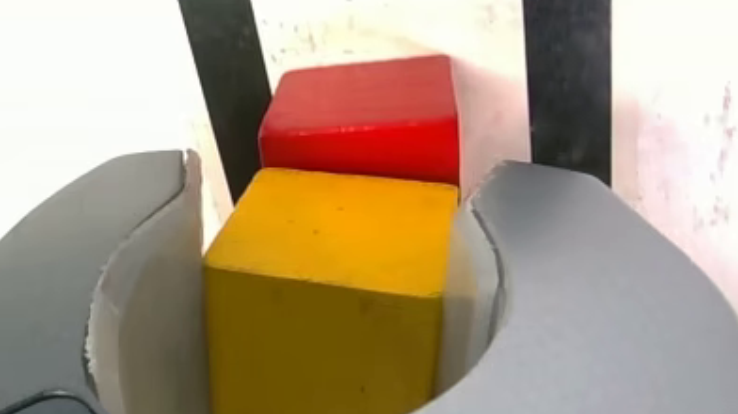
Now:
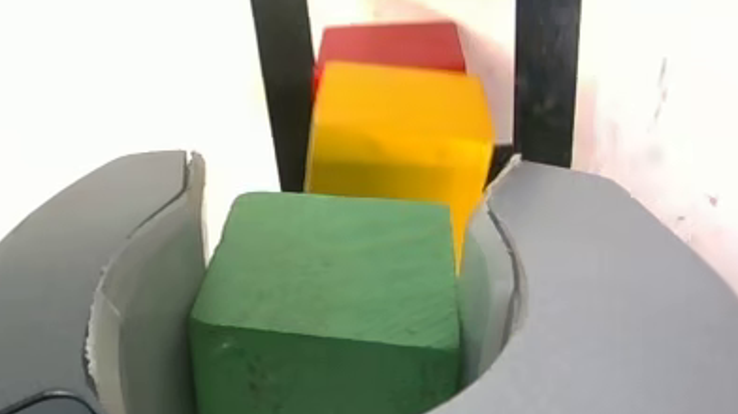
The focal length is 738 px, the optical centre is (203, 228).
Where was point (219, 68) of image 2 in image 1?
[161, 126]
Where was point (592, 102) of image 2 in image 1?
[632, 148]
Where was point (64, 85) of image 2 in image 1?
out of view
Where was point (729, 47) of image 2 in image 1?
out of view
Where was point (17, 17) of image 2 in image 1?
out of view
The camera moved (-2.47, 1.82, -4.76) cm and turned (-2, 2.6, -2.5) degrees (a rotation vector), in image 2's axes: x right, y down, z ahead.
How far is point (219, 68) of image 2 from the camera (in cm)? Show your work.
Match in image 1: (161, 126)
Lens distortion: small
Without the rotation = (161, 126) rotated by (2, -2.6, 2.5) degrees = (132, 97)
Shift in x = 132 - 219 = -87 px
Pixels from centre = 132 - 203 = -71 px
Depth = (focal length * move right - pixels from centre * move ahead) / shift = (738 * (-2.47) - (-71) * (-4.76)) / (-87) = (-1822.86 - 337.96) / (-87) = -2160.82 / (-87) = 24.8 cm
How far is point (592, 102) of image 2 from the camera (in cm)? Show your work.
Match in image 1: (632, 148)
Lens distortion: small
Without the rotation = (632, 148) rotated by (2, -2.6, 2.5) degrees = (593, 142)
Shift in y = 142 - 102 = 40 px
Pixels from centre = 142 - 228 = -86 px
Depth = (focal length * move down - pixels from centre * move ahead) / shift = (738 * 1.82 - (-86) * (-4.76)) / 40 = (1343.16 - 409.36) / 40 = 933.8 / 40 = 23.3 cm
